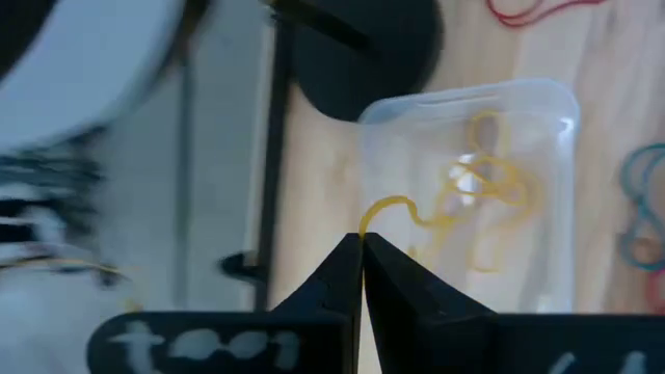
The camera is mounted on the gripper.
[request] How far is the spot at (154,233) from me, looking through this camera?
[reply] ~213 cm
[request] Does the gap between the lens and the spot at (152,219) exceed 100 cm? Return a boolean.
[reply] true
[request] distance from camera to the spot at (533,98)?
[reply] ~26 cm
[request] Give me the range from the camera to the spot at (632,329).
[reply] ~4 cm
[request] Which one is closer up, the spot at (125,261) or the spot at (491,276)?
[reply] the spot at (491,276)
[request] Find the depth of the spot at (405,77).
[reply] ~29 cm
